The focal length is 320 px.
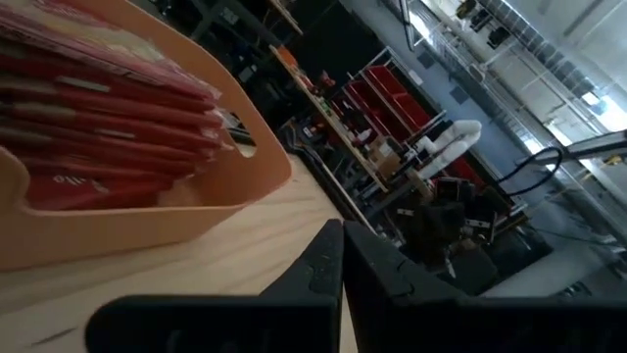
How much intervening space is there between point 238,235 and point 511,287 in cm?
519.7

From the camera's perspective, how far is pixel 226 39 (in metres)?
3.758

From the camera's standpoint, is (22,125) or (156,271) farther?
(156,271)

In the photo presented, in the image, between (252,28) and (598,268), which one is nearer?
(252,28)

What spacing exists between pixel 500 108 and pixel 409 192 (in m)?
2.453

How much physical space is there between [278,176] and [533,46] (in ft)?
14.459

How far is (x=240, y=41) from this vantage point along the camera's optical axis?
3.718 meters

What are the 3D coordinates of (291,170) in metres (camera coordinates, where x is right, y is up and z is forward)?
(-0.024, 0.010, 0.317)

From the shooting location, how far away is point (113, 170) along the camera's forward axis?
0.234m

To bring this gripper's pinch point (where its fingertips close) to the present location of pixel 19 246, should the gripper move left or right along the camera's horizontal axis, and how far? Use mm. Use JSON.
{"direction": "left", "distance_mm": 163}

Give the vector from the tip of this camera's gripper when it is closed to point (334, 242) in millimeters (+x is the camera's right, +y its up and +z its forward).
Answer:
(-5, 3, -26)

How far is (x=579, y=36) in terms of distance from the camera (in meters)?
3.212

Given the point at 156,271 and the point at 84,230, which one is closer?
the point at 84,230

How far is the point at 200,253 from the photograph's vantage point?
1.029 feet

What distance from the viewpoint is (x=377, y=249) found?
0.263ft

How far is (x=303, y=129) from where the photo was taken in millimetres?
3301

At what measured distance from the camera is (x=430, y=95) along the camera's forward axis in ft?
15.350

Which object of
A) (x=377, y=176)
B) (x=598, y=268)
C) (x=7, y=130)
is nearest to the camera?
(x=7, y=130)

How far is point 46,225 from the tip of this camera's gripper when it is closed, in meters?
0.147

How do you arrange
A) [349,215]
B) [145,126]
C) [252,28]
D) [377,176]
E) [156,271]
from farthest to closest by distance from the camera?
[252,28] → [377,176] → [349,215] → [156,271] → [145,126]

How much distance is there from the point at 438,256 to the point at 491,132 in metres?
4.616

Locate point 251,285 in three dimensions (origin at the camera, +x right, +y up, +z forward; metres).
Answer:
(-0.070, -0.114, 0.342)

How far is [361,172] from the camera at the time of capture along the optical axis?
339.3 cm

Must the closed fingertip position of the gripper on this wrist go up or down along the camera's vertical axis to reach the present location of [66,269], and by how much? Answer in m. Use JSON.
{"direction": "down", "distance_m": 0.039}

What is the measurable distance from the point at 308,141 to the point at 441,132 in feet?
4.217

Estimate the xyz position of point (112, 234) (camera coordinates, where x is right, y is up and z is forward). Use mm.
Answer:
(-131, -35, 203)

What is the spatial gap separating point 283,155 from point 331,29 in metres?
4.242
